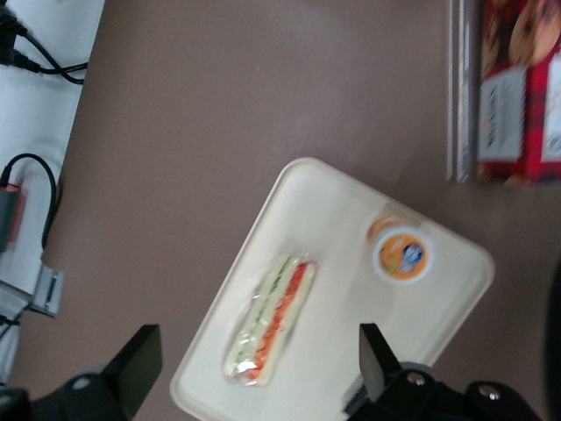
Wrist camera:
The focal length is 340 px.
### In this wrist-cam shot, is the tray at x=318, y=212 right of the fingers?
yes

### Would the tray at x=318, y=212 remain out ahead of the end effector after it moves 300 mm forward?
no

